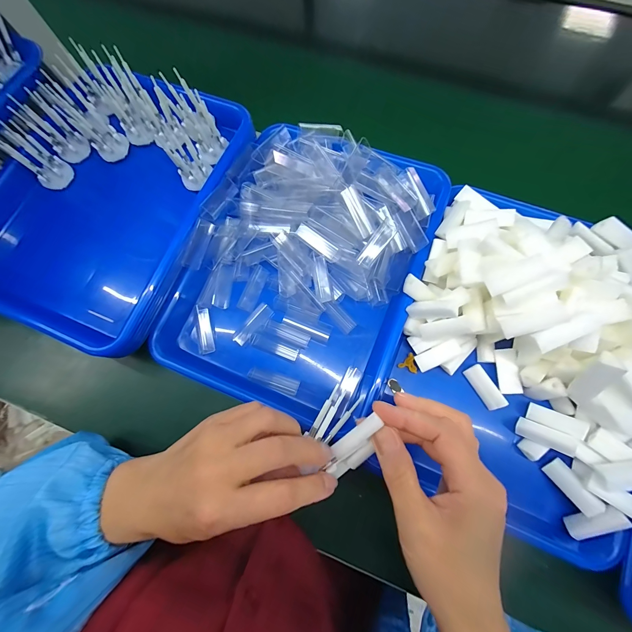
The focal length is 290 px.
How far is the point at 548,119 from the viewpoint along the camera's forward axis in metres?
0.89

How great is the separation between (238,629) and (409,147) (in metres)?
1.43

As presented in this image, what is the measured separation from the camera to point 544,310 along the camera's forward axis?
23.1 cm

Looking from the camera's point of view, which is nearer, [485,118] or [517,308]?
[517,308]

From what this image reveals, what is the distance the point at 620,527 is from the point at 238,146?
1.745 ft

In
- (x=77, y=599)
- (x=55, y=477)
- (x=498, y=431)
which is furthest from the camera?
(x=498, y=431)

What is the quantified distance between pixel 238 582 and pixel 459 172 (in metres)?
1.33

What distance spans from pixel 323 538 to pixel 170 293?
30.3 centimetres

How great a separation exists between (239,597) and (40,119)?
20.55 inches

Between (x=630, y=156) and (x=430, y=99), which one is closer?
(x=630, y=156)

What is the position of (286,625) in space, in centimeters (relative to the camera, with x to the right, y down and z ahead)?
(-2.0, 20.8, 19.3)

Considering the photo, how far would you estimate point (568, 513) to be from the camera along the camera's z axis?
0.27m

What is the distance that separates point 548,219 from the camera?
0.31 meters

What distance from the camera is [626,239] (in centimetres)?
30.2

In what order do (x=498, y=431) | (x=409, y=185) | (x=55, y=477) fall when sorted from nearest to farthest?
(x=55, y=477) → (x=498, y=431) → (x=409, y=185)

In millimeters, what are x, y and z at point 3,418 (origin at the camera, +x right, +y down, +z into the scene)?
(-745, 245, 685)

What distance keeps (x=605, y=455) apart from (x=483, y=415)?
9.7 cm

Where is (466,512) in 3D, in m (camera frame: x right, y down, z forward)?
(0.089, 0.116, 0.170)

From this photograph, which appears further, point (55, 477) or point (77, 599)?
point (55, 477)

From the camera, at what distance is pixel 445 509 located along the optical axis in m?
0.18

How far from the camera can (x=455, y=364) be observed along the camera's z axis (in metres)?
0.31

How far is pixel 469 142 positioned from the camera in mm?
1064

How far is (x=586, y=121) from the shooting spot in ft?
2.71
